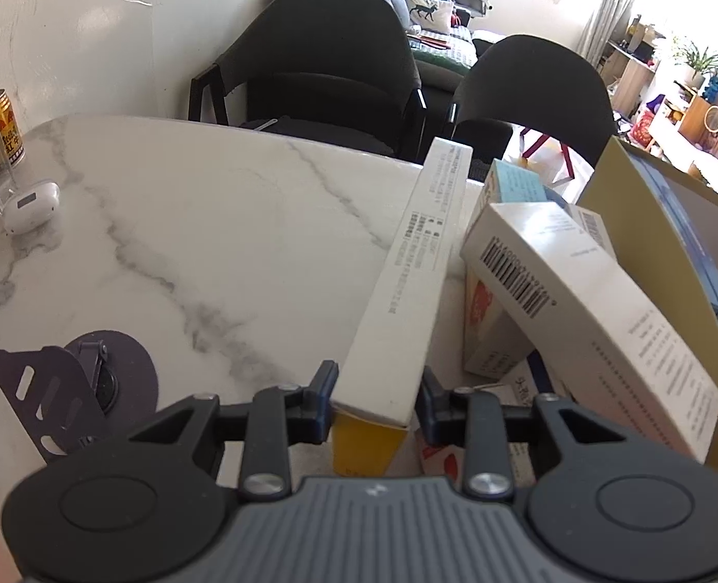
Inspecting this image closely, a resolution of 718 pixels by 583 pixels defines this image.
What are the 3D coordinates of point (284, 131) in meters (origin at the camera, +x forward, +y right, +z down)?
(0.915, -0.193, -0.407)

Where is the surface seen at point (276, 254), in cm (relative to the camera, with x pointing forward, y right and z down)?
(26.8, -5.9, -2.6)

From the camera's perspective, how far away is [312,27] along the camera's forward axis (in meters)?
0.75

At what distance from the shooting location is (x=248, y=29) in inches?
28.78

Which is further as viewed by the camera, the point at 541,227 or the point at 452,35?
the point at 452,35

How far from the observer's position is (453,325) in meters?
0.25

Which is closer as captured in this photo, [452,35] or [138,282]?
[138,282]

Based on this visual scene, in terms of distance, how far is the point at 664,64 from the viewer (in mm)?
2205

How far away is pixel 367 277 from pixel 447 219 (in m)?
0.11

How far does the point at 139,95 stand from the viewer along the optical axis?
55.0cm

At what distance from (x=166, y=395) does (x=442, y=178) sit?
19.0cm

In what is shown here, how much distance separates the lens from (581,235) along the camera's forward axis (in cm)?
14.5

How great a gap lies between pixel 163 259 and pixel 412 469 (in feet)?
0.70

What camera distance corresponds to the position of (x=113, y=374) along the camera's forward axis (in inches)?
7.39

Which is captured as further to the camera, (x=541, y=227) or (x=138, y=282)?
(x=138, y=282)

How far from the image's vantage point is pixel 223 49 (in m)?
0.77

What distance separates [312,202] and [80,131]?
1.043 ft
